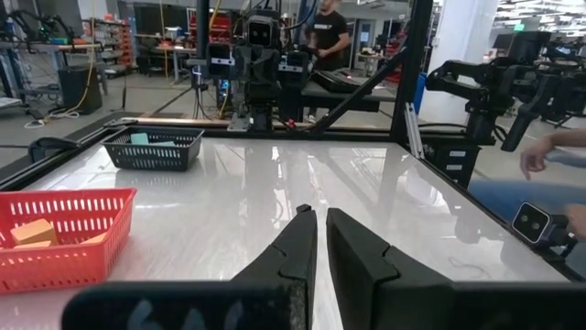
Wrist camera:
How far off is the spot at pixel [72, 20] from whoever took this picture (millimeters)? About 3498 millimeters
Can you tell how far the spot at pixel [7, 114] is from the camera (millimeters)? About 2886 millimeters
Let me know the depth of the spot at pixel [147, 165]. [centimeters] About 56.7 centimeters
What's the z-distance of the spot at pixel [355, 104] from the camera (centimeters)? About 76.8 centimeters
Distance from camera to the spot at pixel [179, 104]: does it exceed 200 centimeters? Yes
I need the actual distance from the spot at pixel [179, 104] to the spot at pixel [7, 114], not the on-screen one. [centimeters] About 161.8 centimeters
